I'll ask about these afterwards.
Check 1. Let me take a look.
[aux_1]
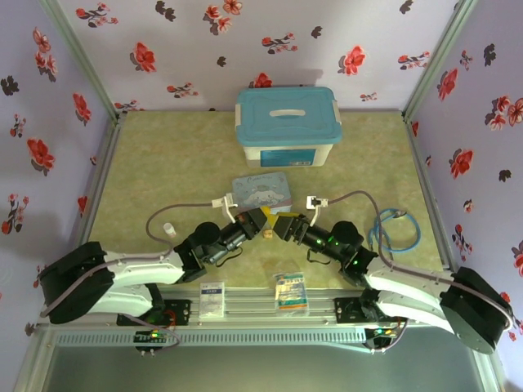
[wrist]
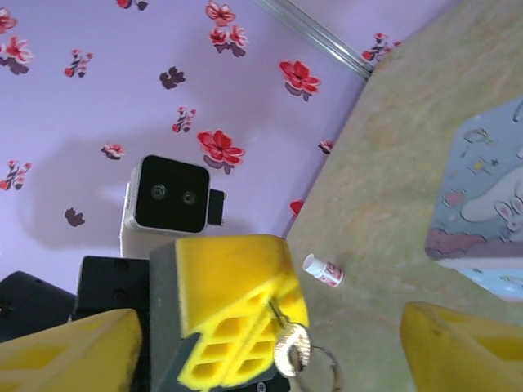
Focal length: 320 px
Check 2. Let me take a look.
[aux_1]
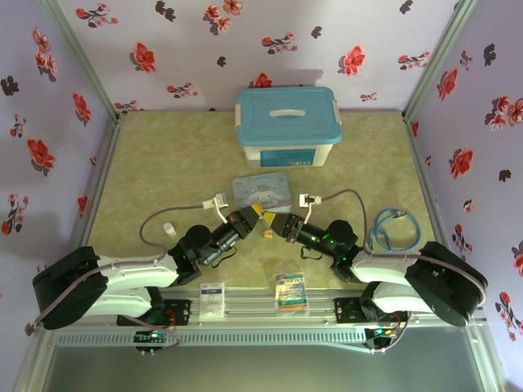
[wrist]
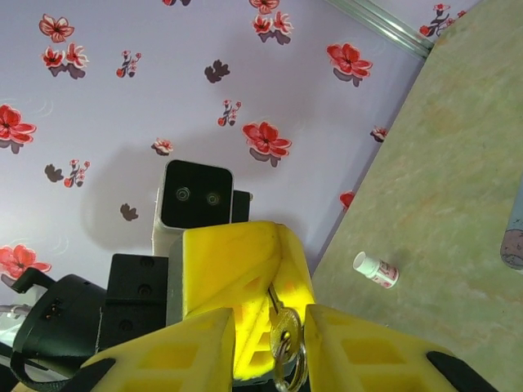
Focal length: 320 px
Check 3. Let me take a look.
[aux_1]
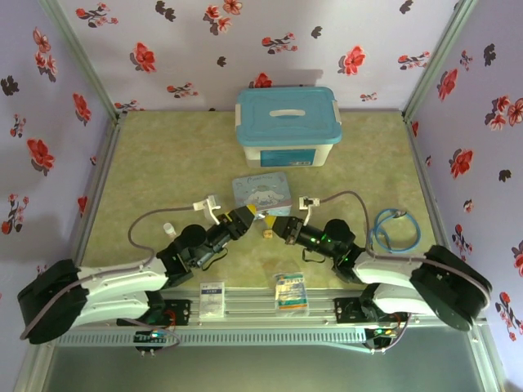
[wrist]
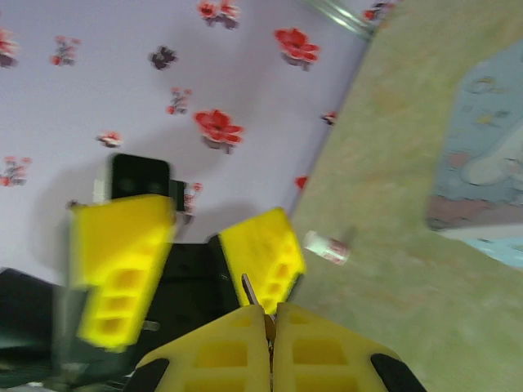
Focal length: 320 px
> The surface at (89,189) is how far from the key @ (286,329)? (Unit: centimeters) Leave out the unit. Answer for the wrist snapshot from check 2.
70.9
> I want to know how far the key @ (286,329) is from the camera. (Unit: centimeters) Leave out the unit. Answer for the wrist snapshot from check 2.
9.1
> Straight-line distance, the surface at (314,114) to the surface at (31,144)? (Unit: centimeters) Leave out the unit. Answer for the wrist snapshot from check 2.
62.2
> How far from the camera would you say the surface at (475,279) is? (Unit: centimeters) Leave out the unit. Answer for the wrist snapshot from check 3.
23.6
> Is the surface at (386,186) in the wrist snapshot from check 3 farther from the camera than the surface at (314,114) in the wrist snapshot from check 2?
No
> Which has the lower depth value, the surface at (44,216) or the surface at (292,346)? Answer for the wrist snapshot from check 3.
surface at (292,346)
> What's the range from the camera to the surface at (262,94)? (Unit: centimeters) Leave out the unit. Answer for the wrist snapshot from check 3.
74.0
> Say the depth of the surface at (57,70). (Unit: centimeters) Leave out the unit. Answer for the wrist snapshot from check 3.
64.6
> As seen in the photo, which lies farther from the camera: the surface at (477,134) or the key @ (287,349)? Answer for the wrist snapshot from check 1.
surface at (477,134)
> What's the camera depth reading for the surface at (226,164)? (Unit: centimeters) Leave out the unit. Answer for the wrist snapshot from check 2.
72.0
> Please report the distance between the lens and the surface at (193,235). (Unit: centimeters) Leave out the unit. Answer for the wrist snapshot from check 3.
71.0
